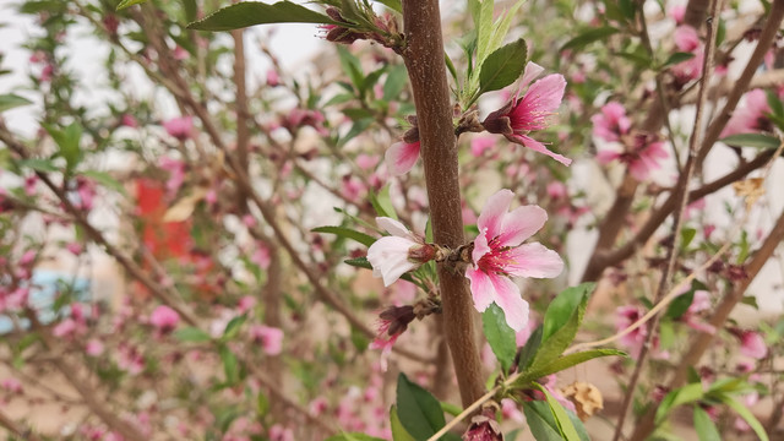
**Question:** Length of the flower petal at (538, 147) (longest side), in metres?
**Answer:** 0.017

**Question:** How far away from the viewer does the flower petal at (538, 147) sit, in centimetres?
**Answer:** 15.0

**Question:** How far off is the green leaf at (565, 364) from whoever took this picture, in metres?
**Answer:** 0.154

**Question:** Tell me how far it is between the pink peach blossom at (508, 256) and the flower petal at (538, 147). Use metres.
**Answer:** 0.029

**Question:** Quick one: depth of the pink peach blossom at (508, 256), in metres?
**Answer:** 0.158

